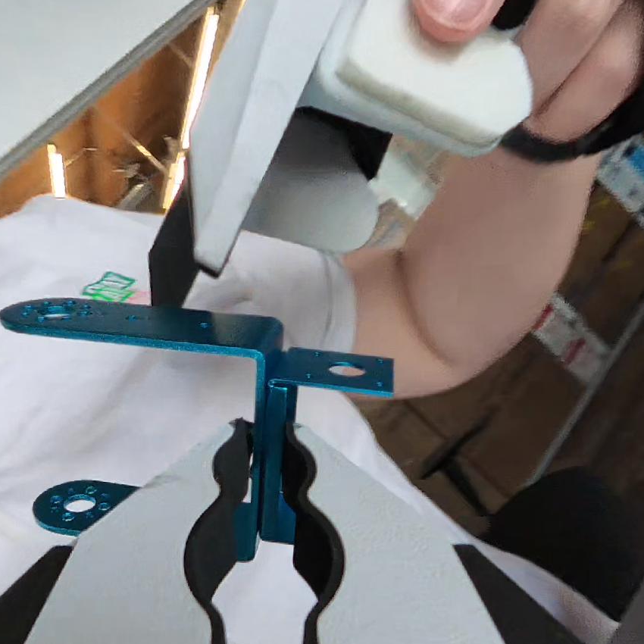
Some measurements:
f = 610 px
Question: State how much farther from the camera point [55, 62] is than point [493, 90]. [mm]
Answer: approximately 2357 millimeters

Question: Straight-line distance, point [318, 641] to point [493, 90]? [mm]
Answer: approximately 116 millimeters

Question: How far is point [318, 641] from me, looking through this camera? [mm]
Answer: approximately 70 millimeters

Question: please estimate depth for point [328, 129]
[mm]
Answer: approximately 206 millimeters

Question: In terms of depth, which comes first from the camera: point [604, 460] or point [323, 395]?
Answer: point [323, 395]

Question: What's the depth to point [393, 304]? [mm]
Answer: approximately 368 millimeters

Question: Distance, point [55, 62] to point [328, 129]? [mm]
Answer: approximately 2640 millimeters

Question: Give an estimate of the distance between point [323, 395] and point [604, 460]. [mm]
Answer: approximately 2390 millimeters

